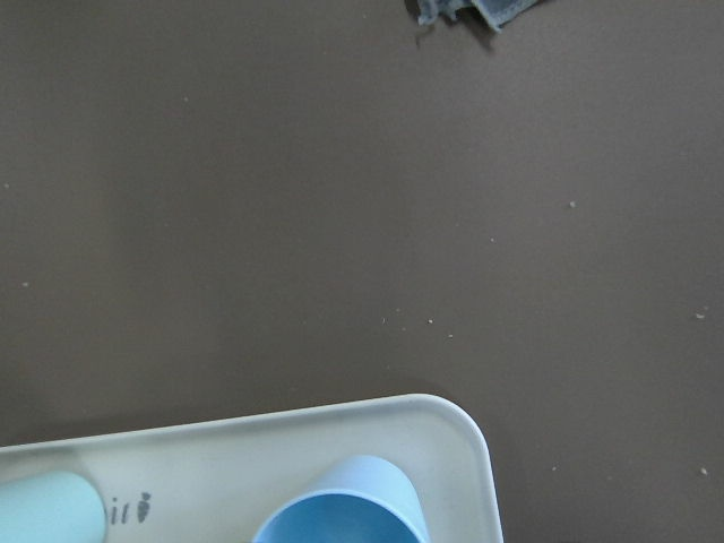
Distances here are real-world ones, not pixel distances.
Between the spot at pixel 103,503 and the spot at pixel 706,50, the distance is 411 millimeters.
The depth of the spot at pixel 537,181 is 277 millimeters.
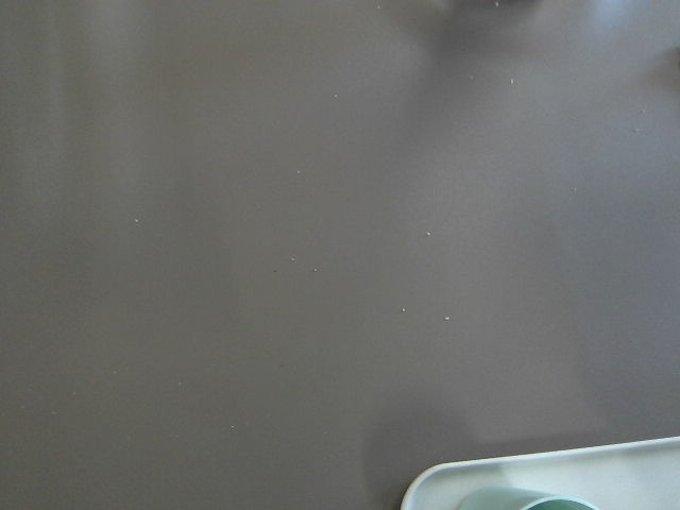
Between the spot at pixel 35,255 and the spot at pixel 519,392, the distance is 336 millimeters.
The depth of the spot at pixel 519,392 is 338 millimeters.
